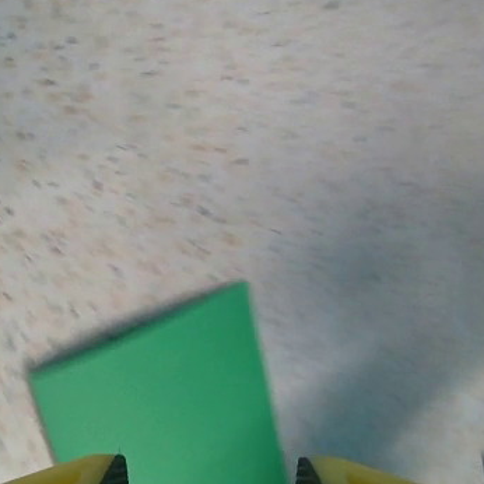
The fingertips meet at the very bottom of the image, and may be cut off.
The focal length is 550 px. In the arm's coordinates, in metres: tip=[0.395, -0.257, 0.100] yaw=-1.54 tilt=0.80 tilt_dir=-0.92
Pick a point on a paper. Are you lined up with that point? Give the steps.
Paper: pixel (169, 416)
Spot straight below the gripper: (17, 384)
Gap right in the picture ≈ 0.055 m
Gap up in the picture ≈ -0.020 m
Picture right, in the arm's axes = (cos(yaw), sin(yaw)) = (cos(-1.54), sin(-1.54)) = (0.031, -1.000)
Picture up, in the arm's axes = (-sin(yaw), cos(yaw)) = (1.000, 0.031)
Move = gap right * picture right + gap up * picture up = 0.055 * (0.031, -1.000) + (-0.020) * (1.000, 0.031) = (-0.018, -0.056) m
Goal = tip + move = (0.395, -0.257) + (-0.018, -0.056) = (0.377, -0.313) m
Length of the move = sqrt((-0.018)^2 + (-0.056)^2) = 0.059 m
Lined up (within 0.02 m)? 0.059 >= 0.02, so no
